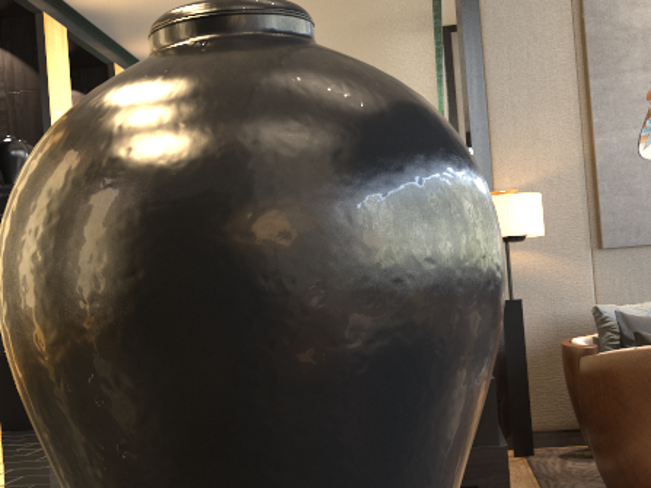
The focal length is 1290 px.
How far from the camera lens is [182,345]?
0.65 m

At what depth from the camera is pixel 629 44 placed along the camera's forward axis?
273 inches

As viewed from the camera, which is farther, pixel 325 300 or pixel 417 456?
pixel 417 456

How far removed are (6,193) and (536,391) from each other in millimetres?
6767

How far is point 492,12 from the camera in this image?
704cm

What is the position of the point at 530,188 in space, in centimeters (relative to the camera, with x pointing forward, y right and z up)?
(698, 109, 29)

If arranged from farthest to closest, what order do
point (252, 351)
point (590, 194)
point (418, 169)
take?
point (590, 194) > point (418, 169) > point (252, 351)

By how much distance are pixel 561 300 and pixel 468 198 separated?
20.8 ft

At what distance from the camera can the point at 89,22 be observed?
15022 mm

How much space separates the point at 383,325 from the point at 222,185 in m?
0.11

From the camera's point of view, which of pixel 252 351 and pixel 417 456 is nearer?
pixel 252 351

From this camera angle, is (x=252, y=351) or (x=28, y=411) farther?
(x=28, y=411)

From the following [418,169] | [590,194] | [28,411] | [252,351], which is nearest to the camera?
[252,351]

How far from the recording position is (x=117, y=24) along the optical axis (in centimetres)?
1526

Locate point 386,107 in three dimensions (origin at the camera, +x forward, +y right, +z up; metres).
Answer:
(0.71, 0.03, 0.07)

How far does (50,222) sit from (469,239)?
0.75 ft

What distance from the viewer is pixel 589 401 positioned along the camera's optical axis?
15.8 ft

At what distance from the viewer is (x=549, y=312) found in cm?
694

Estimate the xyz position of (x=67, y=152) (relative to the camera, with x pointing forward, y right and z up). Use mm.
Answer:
(701, -141, 50)

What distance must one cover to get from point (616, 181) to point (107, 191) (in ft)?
21.2

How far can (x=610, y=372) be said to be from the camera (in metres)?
4.68

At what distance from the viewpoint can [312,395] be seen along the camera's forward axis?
658 millimetres

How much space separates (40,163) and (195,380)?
164 mm
